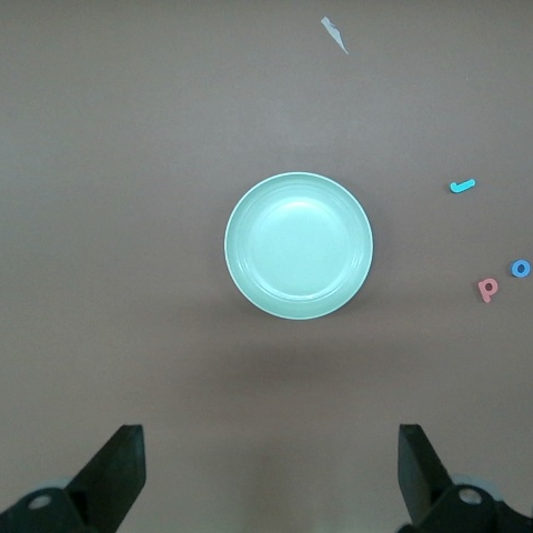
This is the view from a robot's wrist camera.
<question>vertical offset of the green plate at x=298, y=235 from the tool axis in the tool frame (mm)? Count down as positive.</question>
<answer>-73</answer>
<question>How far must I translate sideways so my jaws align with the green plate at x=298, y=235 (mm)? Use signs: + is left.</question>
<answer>-7</answer>
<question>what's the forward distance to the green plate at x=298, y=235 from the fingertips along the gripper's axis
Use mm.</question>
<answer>435</answer>
